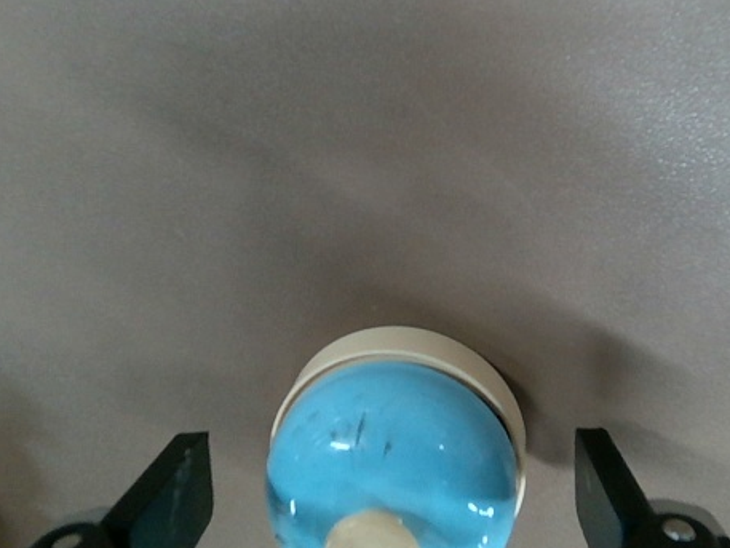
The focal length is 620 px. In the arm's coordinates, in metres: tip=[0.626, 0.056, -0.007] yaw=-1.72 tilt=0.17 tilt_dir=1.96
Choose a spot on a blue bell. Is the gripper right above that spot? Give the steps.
Blue bell: pixel (396, 470)
Spot straight below the gripper: (392, 441)
Gap right in the picture: about 0.009 m
Gap up in the picture: about 0.015 m (measured parallel to the ground, though from here the point appears below the landing spot)
Picture right, in the arm's axes = (cos(yaw), sin(yaw)) = (cos(-1.72), sin(-1.72)) = (-0.149, -0.989)
Picture up, in the arm's axes = (-sin(yaw), cos(yaw)) = (0.989, -0.149)
Move = gap right * picture right + gap up * picture up = 0.009 * (-0.149, -0.989) + 0.015 * (0.989, -0.149) = (0.013, -0.011) m
Goal = tip + move = (0.626, 0.056) + (0.013, -0.011) = (0.639, 0.045) m
Length of the move = sqrt(0.013^2 + (-0.011)^2) = 0.017 m
Lined up (within 0.02 m)? 0.017 < 0.02, so yes
